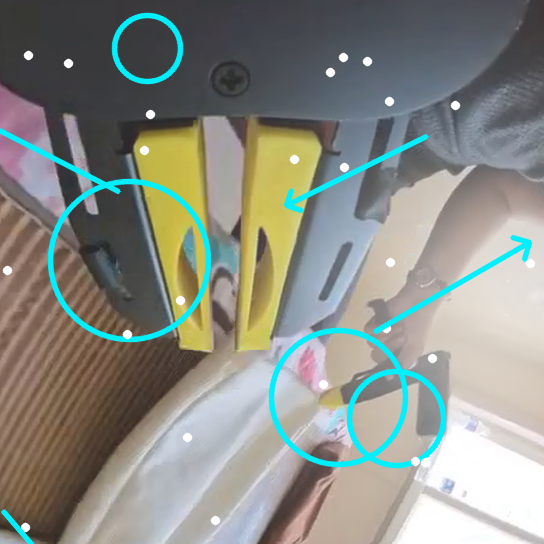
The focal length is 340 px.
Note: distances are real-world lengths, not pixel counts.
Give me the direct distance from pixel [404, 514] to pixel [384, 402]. Close to 0.57 metres.
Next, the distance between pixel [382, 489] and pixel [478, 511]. Somewhere around 0.56 metres.
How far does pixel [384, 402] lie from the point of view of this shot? Roughly 1.53 metres.
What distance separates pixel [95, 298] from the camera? I'd say 0.21 metres.
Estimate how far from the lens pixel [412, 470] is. Roughly 1.30 metres from the viewpoint.
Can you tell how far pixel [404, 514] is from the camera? Its depth is about 1.28 metres.
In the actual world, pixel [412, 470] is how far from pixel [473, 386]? 0.51 metres
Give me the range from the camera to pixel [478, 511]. Roughly 1.22 metres.
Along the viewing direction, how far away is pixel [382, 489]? It's about 1.28 metres away.
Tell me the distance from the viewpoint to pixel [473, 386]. I'd say 1.44 metres.
